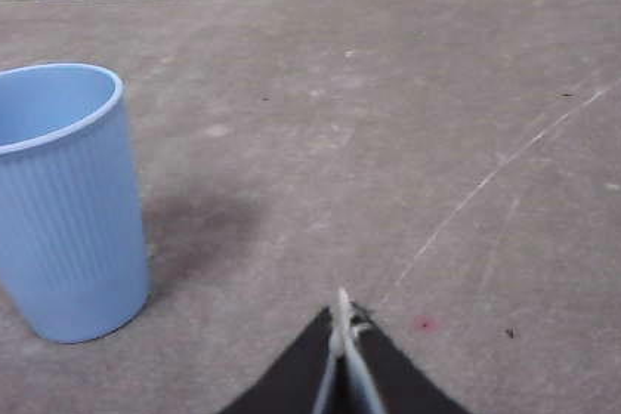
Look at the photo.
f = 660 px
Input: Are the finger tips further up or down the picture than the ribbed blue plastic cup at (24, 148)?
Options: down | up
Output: down
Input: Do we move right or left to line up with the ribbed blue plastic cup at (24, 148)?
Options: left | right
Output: left
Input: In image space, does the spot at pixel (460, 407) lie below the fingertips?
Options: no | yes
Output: yes
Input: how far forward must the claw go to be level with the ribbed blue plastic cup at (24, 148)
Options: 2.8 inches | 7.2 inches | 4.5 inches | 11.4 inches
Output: 4.5 inches
